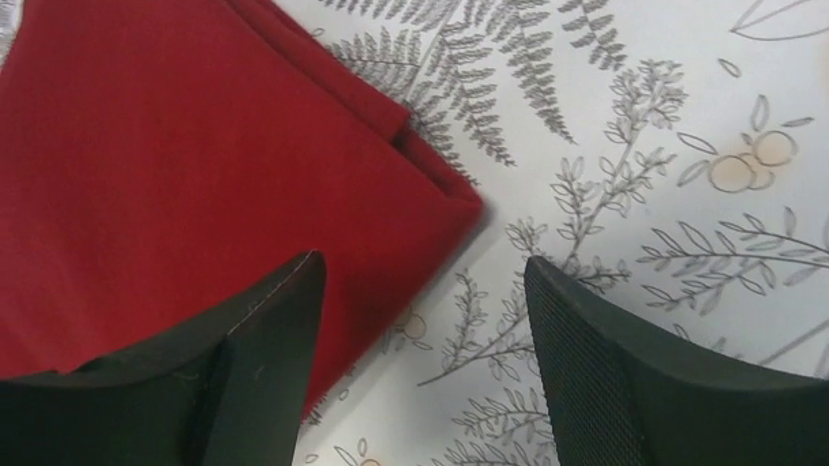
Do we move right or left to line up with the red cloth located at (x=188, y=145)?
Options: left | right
left
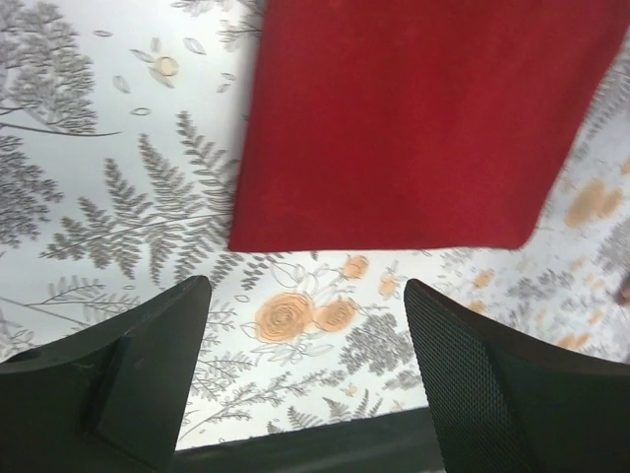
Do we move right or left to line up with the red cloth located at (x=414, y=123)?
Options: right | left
right
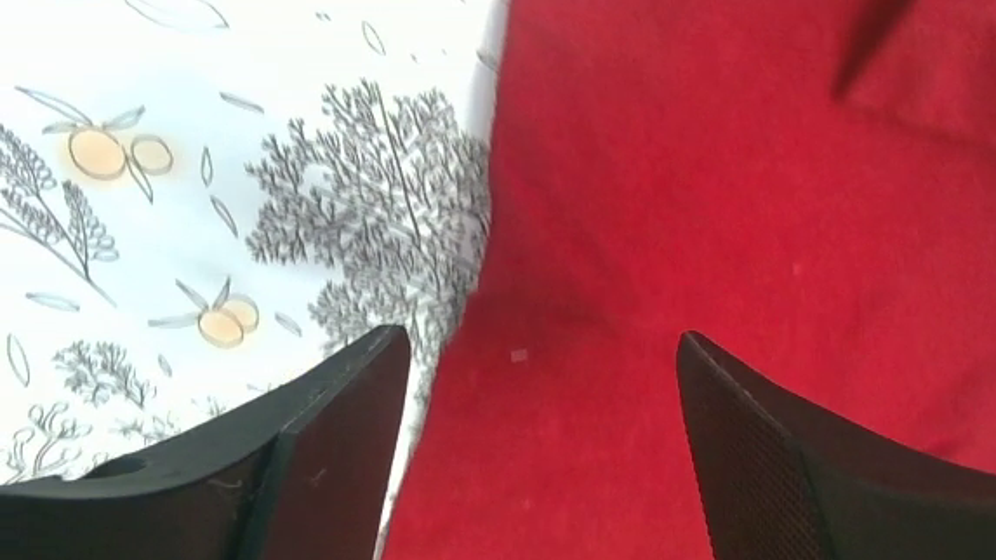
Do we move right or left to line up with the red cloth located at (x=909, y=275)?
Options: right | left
right
